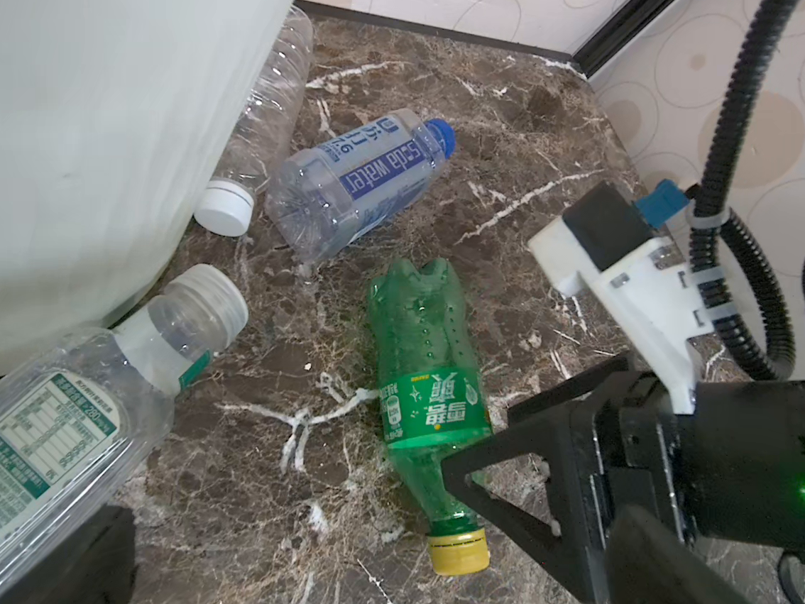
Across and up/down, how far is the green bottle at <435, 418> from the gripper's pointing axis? right 0.037 m, down 0.093 m
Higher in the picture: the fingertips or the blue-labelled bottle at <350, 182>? the blue-labelled bottle at <350, 182>
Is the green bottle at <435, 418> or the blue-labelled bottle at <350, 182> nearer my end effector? the green bottle
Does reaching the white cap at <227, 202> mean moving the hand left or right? left
